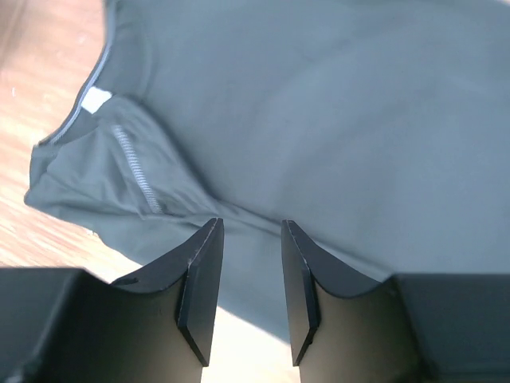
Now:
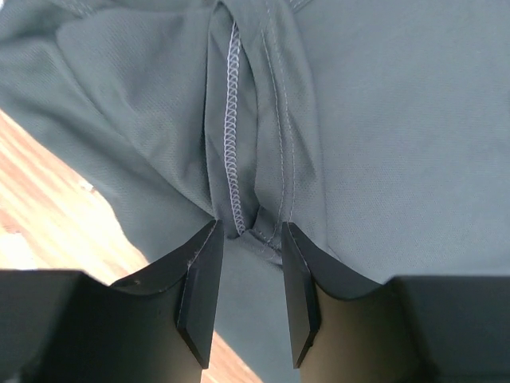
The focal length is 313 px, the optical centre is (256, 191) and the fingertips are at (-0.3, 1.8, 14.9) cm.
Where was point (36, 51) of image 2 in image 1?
[44, 179]
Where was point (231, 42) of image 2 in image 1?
[114, 129]
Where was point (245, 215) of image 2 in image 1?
[160, 205]
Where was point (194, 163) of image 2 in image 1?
[124, 192]
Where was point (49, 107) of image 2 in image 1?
[55, 202]
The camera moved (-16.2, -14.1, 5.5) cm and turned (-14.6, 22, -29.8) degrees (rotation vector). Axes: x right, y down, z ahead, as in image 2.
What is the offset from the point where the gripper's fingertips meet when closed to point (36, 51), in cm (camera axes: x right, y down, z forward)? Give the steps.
Same point in image 1: (44, 179)
Lens distortion: small
Without the rotation = (44, 179) rotated by (14.6, -22, 29.8) degrees = (-160, -145)
Shift in x = -160 - 36 = -196 px
Pixels from centre = -160 - 256 = -416 px
Depth = (focal length * move right - pixels from centre * move ahead) / shift = (313 * (-16.2) - (-416) * 5.5) / (-196) = (-5070.6 - (-2288)) / (-196) = -2782.6 / (-196) = 14.2 cm
Right of the camera = (x - centre x) * depth / focal length = (36 - 256) * 14.2 / 313 = -10.0 cm
Down from the camera = (y - centre y) * depth / focal length = (51 - 191) * 14.2 / 313 = -6.4 cm
From the fingertips = (right, down, depth) - fingertips = (-10.0, -6.4, 14.2) - (-0.3, 1.8, 14.9) = (-9.7, -8.2, -0.7) cm
Between the fingers? no
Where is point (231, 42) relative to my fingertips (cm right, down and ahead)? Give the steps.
Same point in image 1: (114, 129)
Lens distortion: small
Without the rotation = (114, 129) rotated by (14.6, -22, 29.8) degrees = (4, -127)
Shift in x = 4 - 231 = -227 px
Pixels from centre = 4 - 256 = -252 px
Depth = (focal length * move right - pixels from centre * move ahead) / shift = (313 * (-16.2) - (-252) * 5.5) / (-227) = (-5070.6 - (-1386)) / (-227) = -3684.6 / (-227) = 16.2 cm
Right of the camera = (x - centre x) * depth / focal length = (231 - 256) * 16.2 / 313 = -1.3 cm
Down from the camera = (y - centre y) * depth / focal length = (42 - 191) * 16.2 / 313 = -7.7 cm
From the fingertips = (right, down, depth) - fingertips = (-1.3, -7.7, 16.2) - (-0.3, 1.8, 14.9) = (-1.0, -9.5, 1.3) cm
Between the fingers? no
